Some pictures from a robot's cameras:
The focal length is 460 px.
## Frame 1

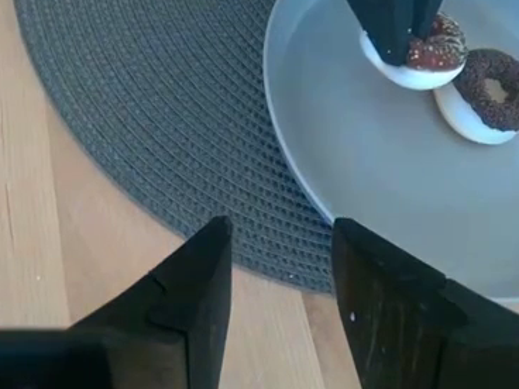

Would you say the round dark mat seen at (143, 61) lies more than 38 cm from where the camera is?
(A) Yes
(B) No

(B) No

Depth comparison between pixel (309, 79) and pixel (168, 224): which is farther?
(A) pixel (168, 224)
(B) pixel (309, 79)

(B) pixel (309, 79)

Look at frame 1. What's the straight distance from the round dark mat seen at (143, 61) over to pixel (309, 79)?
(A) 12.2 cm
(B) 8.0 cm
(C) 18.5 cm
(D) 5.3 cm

(B) 8.0 cm

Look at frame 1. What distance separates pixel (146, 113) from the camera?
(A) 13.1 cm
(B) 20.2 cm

(B) 20.2 cm

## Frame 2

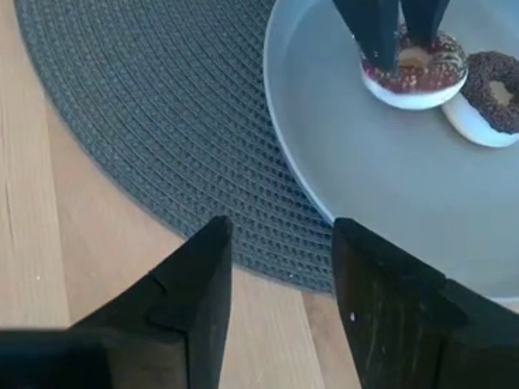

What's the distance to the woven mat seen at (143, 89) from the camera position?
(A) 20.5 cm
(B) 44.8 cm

(A) 20.5 cm

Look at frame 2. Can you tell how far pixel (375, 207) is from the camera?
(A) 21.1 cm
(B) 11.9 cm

(A) 21.1 cm

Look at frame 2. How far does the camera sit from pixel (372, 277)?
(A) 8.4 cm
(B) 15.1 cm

(A) 8.4 cm

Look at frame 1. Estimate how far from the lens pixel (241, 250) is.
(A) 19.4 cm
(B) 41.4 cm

(A) 19.4 cm

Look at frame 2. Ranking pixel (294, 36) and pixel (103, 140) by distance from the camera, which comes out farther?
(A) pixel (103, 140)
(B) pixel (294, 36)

(B) pixel (294, 36)

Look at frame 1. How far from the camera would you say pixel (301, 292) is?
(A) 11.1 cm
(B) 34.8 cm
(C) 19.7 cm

(C) 19.7 cm

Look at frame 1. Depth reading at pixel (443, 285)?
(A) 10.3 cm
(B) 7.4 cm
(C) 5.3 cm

(B) 7.4 cm

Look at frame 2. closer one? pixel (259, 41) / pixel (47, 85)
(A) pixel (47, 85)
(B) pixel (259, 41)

(A) pixel (47, 85)

